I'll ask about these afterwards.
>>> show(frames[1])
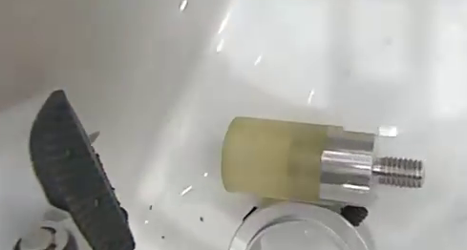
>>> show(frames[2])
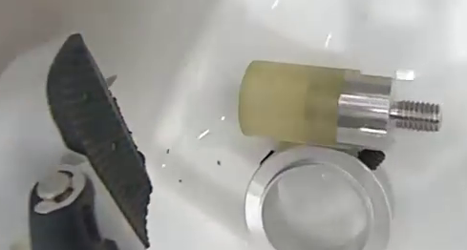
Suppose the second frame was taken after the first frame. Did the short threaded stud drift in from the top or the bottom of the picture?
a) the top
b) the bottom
b)
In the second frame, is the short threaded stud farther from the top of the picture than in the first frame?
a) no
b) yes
a)
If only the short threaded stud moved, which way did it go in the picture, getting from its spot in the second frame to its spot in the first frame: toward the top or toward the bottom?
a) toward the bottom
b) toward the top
a)
